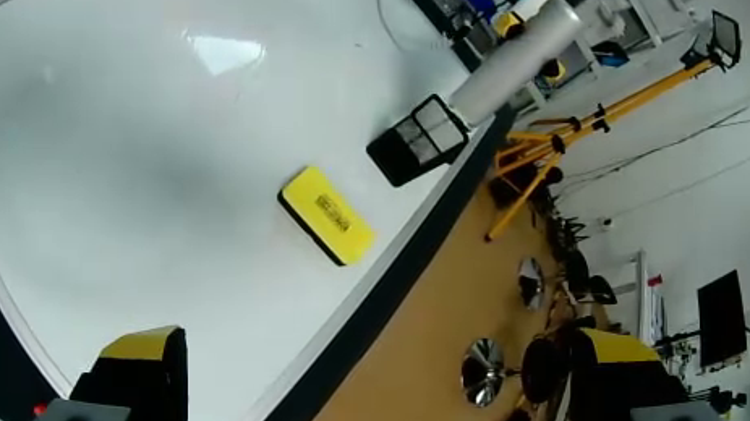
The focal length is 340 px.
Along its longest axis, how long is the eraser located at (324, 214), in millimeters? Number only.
115

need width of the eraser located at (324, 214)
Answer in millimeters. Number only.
54

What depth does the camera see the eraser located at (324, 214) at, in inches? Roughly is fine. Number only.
14

